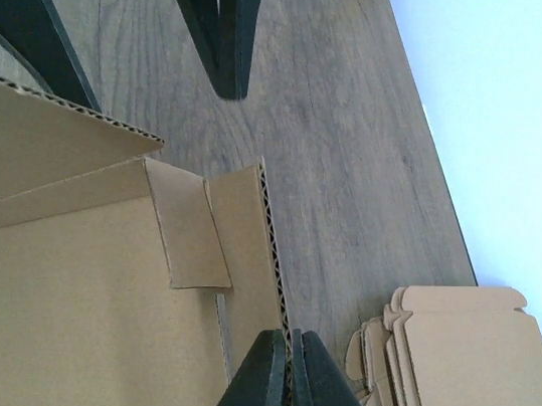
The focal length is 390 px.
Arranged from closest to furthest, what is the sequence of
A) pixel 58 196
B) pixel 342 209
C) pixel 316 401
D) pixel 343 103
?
pixel 316 401 < pixel 58 196 < pixel 342 209 < pixel 343 103

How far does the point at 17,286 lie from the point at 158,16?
1.127ft

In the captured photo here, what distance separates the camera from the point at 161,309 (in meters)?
0.14

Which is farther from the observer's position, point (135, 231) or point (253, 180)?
point (135, 231)

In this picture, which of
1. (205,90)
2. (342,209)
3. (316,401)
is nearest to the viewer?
(316,401)

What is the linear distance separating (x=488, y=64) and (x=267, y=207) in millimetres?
642

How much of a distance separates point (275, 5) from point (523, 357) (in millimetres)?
570

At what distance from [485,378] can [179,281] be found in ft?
1.55

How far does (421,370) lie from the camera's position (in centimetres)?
40.5

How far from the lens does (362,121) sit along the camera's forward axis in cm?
56.2

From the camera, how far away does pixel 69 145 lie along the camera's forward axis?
11.2cm

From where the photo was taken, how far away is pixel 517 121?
0.57 metres

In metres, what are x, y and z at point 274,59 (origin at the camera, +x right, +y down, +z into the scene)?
(0.004, -0.182, 0.501)

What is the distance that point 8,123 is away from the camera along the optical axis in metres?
0.10

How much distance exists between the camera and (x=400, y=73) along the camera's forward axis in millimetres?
673

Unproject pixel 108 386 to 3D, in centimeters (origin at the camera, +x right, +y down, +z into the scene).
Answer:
(-6.3, 7.2, 15.1)

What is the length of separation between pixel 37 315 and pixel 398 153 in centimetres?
52.4

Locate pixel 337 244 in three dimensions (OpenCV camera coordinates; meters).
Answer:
(0.077, 0.048, 0.450)

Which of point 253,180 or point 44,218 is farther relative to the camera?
point 44,218

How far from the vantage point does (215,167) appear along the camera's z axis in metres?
0.40

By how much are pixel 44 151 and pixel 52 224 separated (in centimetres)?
5.9

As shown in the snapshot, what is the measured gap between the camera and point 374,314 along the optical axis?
1.456 ft

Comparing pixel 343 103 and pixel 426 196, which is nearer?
pixel 343 103
